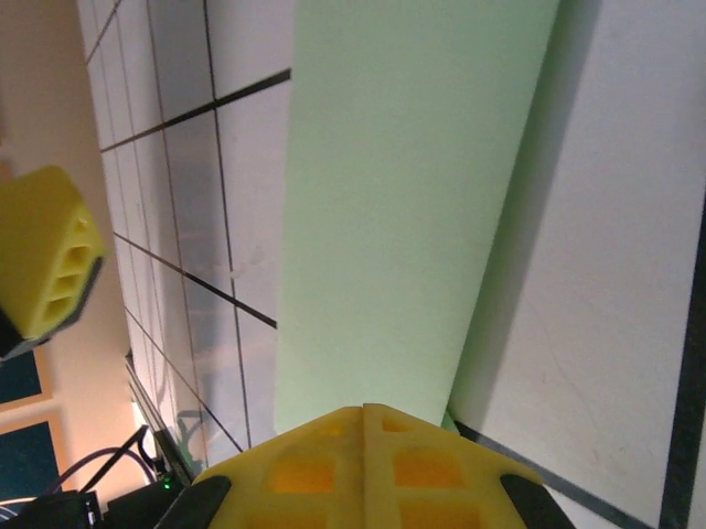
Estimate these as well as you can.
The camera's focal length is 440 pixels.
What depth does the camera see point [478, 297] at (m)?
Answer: 0.101 metres
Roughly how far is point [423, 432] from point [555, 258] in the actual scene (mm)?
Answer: 42 millimetres
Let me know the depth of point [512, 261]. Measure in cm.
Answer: 9.2 centimetres
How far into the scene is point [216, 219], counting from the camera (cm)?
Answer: 23.5 centimetres
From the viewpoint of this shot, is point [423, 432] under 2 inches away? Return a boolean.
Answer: False
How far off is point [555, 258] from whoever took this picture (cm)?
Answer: 8.5 centimetres
